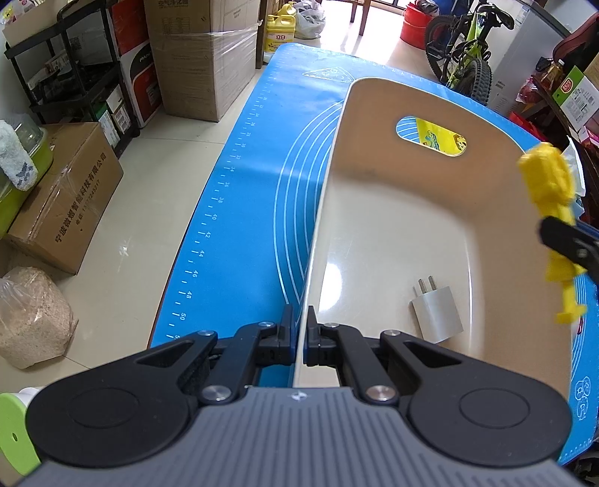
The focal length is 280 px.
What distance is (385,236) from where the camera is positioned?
0.910 ft

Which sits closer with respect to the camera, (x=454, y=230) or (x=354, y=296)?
(x=354, y=296)

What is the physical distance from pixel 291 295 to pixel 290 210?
0.086 m

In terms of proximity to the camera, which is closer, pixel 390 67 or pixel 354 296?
pixel 354 296

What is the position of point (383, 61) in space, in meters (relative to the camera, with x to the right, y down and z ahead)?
(0.517, -1.142, 1.405)

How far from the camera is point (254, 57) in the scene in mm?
1010

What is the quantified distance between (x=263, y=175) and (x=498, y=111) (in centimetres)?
161.2

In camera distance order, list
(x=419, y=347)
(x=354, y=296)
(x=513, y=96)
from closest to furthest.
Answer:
(x=419, y=347), (x=354, y=296), (x=513, y=96)

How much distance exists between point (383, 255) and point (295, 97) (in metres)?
0.254

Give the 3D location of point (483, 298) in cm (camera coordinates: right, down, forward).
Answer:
(19.4, 5.5, 24.7)

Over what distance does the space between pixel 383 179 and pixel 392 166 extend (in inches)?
0.76

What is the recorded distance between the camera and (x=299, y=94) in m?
0.363

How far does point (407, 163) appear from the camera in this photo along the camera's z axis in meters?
0.284

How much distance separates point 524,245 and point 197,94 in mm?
1019

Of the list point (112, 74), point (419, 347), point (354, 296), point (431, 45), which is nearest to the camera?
point (419, 347)

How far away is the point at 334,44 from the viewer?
141.3 centimetres

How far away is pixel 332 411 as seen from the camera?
0.052 meters

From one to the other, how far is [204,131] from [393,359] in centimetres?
103.7

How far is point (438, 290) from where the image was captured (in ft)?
0.769

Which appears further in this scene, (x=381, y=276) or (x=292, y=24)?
(x=292, y=24)

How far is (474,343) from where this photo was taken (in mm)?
232

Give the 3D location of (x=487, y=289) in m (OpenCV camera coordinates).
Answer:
(0.198, 0.046, 0.246)

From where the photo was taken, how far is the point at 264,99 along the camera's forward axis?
349 millimetres
